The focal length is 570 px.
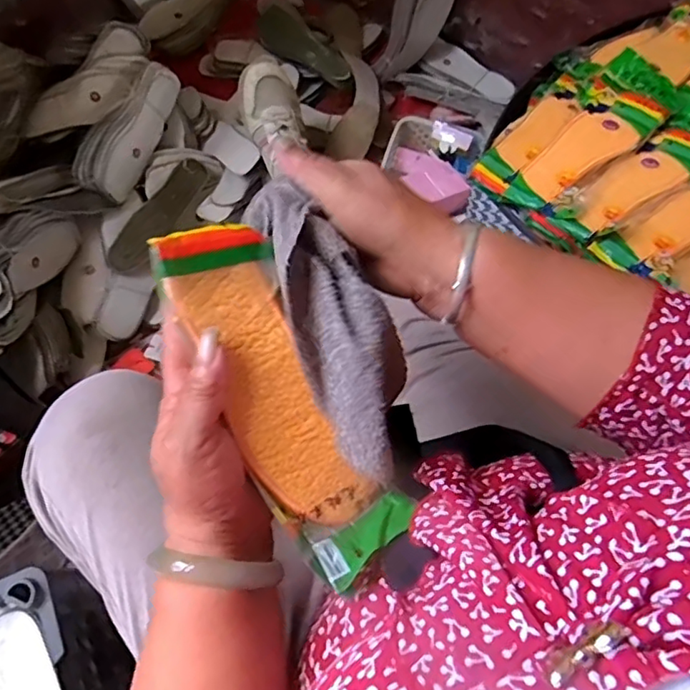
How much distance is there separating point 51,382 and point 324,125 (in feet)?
2.093

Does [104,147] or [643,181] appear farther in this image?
[104,147]

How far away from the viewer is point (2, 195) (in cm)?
79.4

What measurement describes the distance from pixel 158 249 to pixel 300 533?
0.169 meters

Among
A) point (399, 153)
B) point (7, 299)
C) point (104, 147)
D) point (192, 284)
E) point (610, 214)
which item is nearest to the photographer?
point (192, 284)

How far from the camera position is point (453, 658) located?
0.223 meters

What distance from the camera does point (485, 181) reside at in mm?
652

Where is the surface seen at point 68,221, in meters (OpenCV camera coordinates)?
(-0.433, -0.194, 0.879)

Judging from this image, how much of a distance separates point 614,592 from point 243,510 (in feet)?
0.586

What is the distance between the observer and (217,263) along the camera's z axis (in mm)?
307

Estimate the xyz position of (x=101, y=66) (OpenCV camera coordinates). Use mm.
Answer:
(-402, -460, 922)

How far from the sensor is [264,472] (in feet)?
1.024

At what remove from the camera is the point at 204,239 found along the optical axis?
30.1cm

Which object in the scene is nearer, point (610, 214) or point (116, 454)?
point (116, 454)

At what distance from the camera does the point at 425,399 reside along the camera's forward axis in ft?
1.838

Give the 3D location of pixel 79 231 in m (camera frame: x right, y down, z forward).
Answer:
(-0.422, -0.181, 0.893)

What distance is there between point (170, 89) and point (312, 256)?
0.767 m

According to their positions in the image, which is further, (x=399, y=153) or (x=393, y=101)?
(x=393, y=101)

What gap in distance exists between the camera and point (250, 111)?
87.5cm

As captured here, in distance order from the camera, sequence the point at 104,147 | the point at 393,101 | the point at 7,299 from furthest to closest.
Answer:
the point at 393,101 → the point at 104,147 → the point at 7,299

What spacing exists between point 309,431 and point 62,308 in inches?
26.28

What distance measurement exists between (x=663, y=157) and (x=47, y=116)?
2.921 ft

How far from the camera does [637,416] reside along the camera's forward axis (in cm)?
32.8
